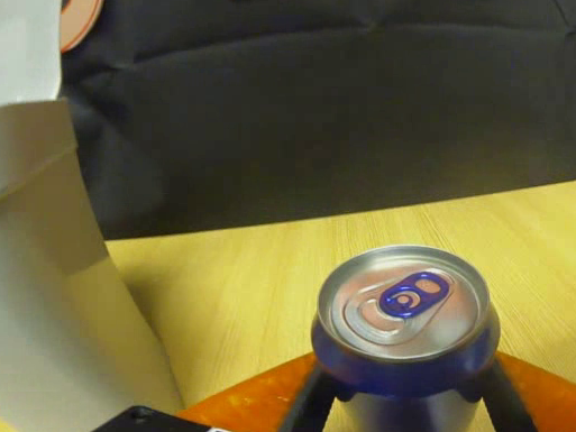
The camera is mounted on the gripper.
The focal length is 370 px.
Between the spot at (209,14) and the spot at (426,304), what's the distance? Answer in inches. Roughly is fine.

approx. 19 inches

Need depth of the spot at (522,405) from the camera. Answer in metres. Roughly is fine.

approx. 0.08 metres

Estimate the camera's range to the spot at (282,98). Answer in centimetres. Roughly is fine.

approx. 47 centimetres

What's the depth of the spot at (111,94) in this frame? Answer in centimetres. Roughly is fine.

approx. 50 centimetres

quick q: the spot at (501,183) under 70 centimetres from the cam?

yes

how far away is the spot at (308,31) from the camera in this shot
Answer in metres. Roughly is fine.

approx. 0.41 metres

